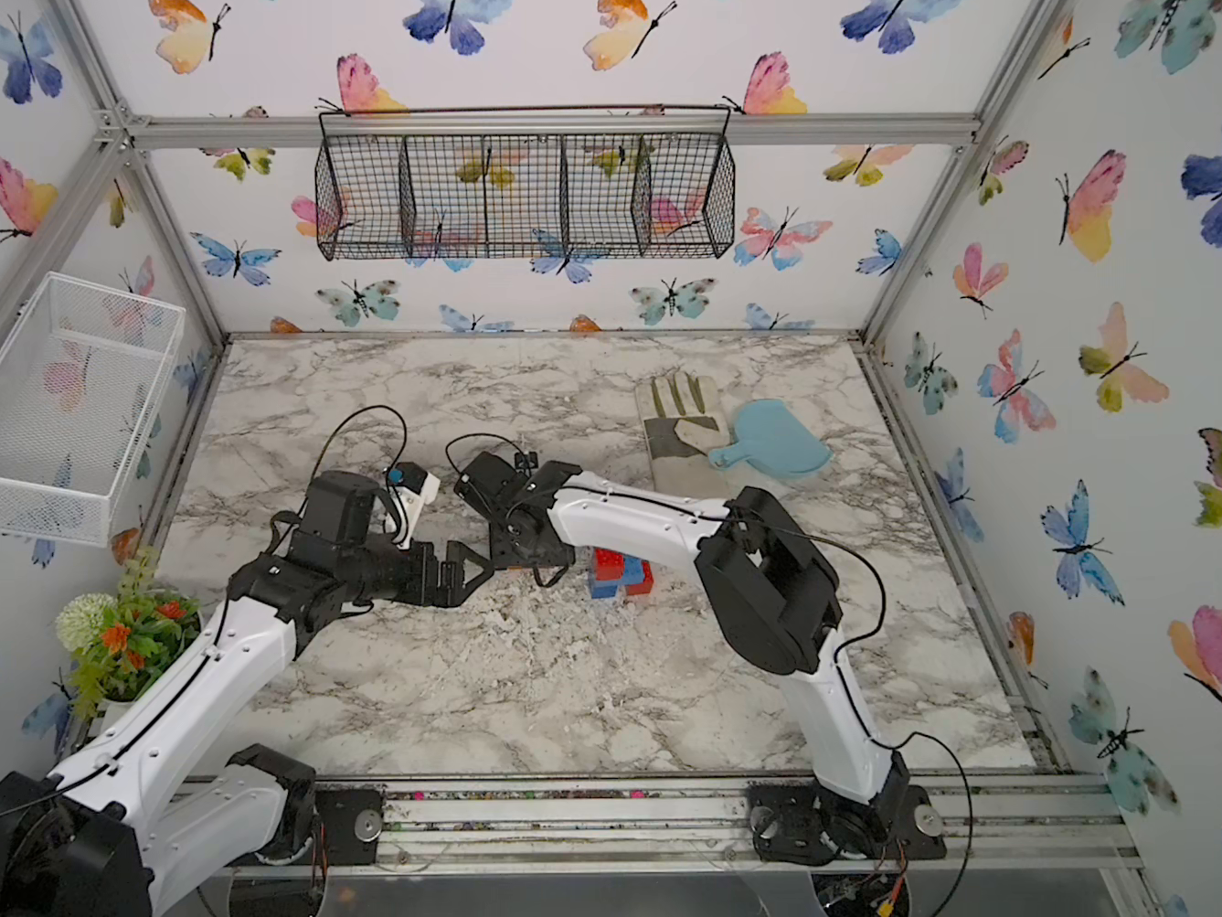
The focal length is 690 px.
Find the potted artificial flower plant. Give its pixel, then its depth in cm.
(120, 643), 69.1 cm
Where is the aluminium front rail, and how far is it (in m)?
(611, 822), 0.764 m
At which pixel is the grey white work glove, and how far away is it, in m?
(695, 404), 1.123 m
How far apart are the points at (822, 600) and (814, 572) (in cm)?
2.4
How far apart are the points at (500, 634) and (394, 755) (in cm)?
18.8
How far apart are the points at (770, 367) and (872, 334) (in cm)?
22.2
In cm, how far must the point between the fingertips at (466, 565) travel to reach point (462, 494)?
8.5
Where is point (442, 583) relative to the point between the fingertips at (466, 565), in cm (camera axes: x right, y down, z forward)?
-1.8, -0.4, -9.4
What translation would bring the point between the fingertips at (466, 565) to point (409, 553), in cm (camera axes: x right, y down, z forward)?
-5.5, -3.2, -8.3
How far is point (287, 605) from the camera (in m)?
0.566
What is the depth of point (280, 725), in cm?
82.3
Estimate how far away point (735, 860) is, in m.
0.734
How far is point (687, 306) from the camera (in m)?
1.236
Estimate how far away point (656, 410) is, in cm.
111.6
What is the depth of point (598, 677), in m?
0.861
